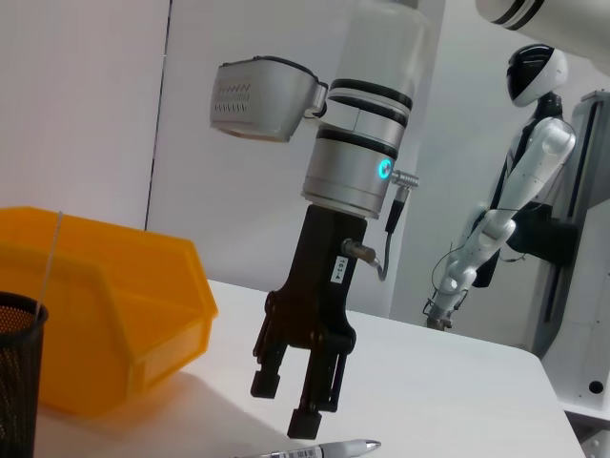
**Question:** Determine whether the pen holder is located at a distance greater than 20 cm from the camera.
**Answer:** yes

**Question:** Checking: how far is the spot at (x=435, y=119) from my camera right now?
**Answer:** Estimated at 244.9 cm.

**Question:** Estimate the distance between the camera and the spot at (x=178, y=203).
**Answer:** About 90.3 cm.

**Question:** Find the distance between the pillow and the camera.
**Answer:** I can't find the pillow in this picture.

